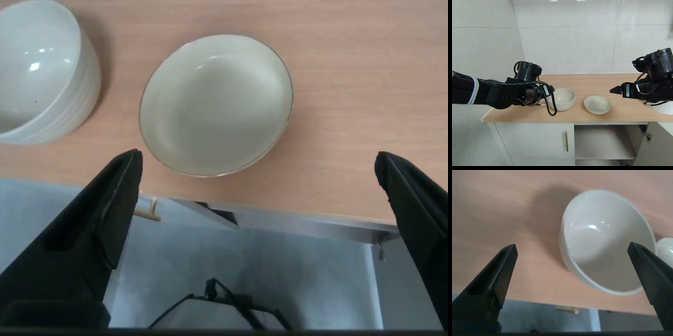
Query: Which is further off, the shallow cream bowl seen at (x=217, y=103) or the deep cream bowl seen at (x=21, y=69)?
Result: the deep cream bowl
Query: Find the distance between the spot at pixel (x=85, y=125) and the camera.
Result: 12.8 inches
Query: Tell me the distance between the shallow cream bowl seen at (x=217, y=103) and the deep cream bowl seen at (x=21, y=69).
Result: 8.9 inches
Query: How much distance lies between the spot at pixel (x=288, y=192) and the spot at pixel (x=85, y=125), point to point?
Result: 8.7 inches
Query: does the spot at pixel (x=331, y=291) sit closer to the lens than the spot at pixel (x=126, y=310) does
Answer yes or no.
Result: yes
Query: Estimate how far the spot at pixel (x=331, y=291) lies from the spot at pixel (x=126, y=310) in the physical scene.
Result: 27.0 inches
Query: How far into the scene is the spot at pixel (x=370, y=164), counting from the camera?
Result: 9.5 inches
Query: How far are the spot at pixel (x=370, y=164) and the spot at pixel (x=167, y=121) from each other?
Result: 7.5 inches
